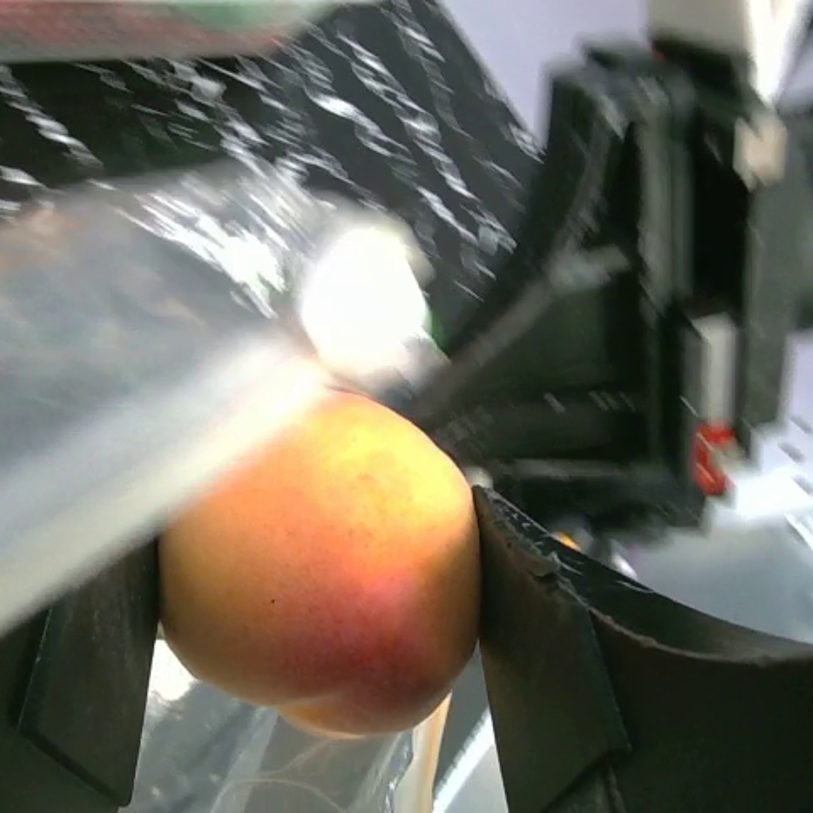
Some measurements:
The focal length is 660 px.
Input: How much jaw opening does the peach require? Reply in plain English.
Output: Just about 59 millimetres.
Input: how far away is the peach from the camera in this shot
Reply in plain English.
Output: The peach sits about 110 millimetres away.
